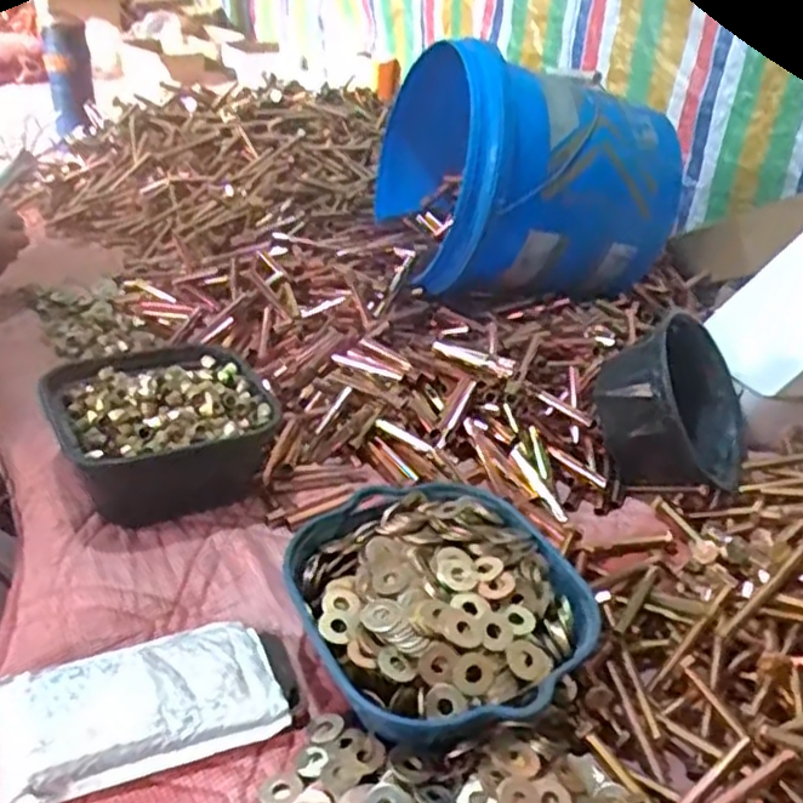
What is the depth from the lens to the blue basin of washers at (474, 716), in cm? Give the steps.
Edges: (293, 605), (598, 605)
True size parallel to the image plane ≈ 20.9 cm
Size in the image = 598 - 293 = 305 px
Focal length ≈ 810 px
Depth = focal length · true size / size in the image = 810 · 20.9 / 305 = 55.5 cm
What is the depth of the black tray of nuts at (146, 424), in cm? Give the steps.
Edges: (44, 414), (281, 414)
True size parallel to the image plane ≈ 20.6 cm
Size in the image = 281 - 44 = 237 px
Depth = focal length · true size / size in the image = 810 · 20.6 / 237 = 70.4 cm
